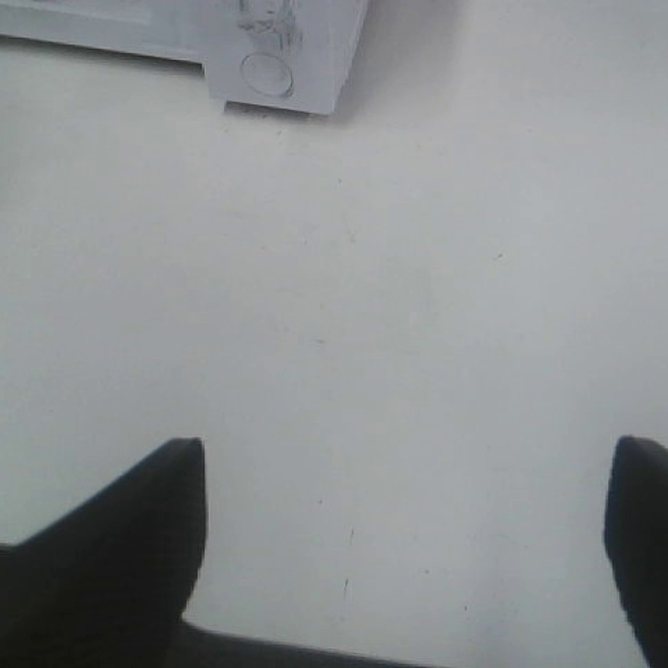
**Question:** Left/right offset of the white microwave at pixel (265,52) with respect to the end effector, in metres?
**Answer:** 0.088 to the left

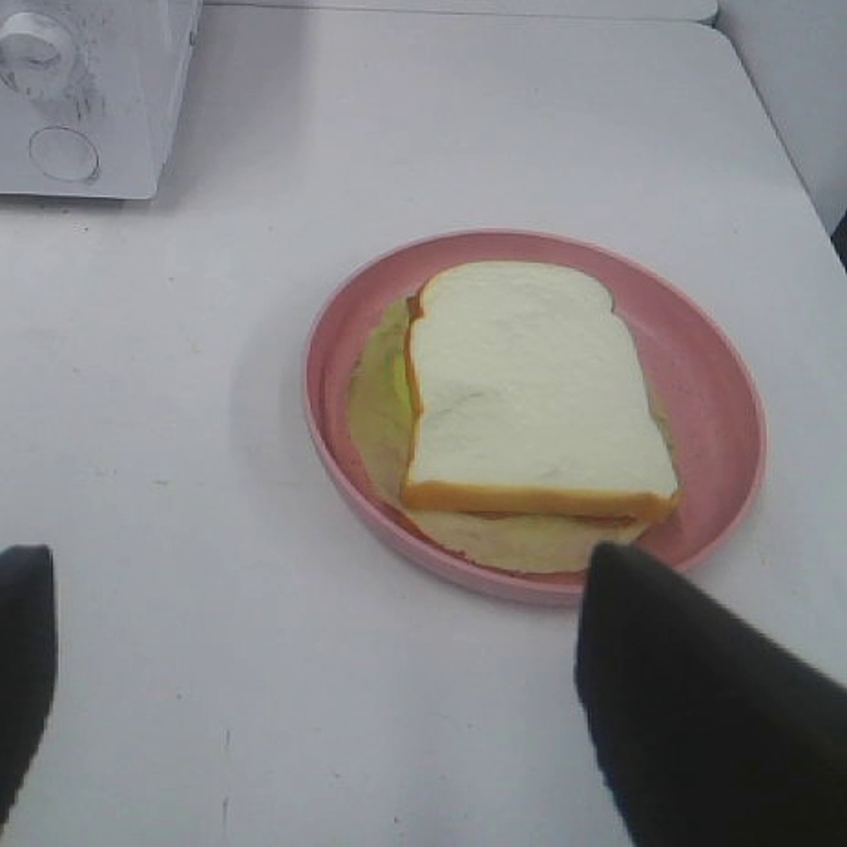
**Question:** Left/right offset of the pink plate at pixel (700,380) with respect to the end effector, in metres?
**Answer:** 0.193 to the right

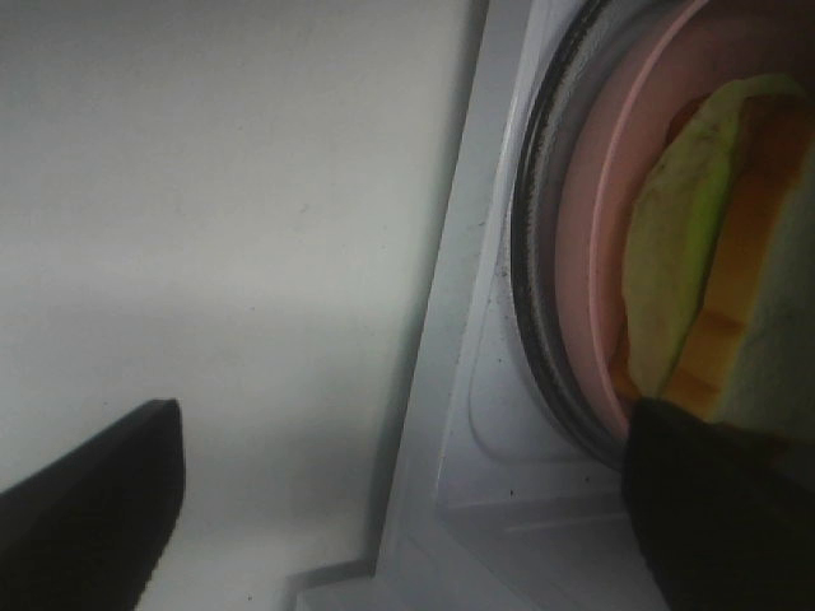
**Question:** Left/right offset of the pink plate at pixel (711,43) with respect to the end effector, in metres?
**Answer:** 0.122 to the right

